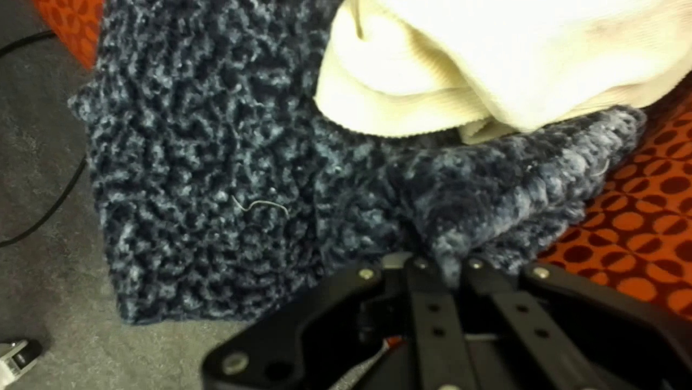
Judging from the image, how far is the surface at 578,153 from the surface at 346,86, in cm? About 9.7 cm.
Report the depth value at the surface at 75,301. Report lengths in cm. About 84.3 cm.
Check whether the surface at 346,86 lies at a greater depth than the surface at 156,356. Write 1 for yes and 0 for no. 0
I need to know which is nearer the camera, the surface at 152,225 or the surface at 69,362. The surface at 152,225.
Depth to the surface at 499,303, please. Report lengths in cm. About 9.9 cm.
